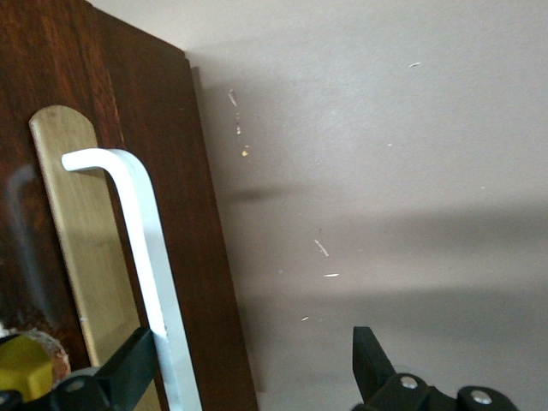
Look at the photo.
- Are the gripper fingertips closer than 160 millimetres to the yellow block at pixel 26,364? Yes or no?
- yes
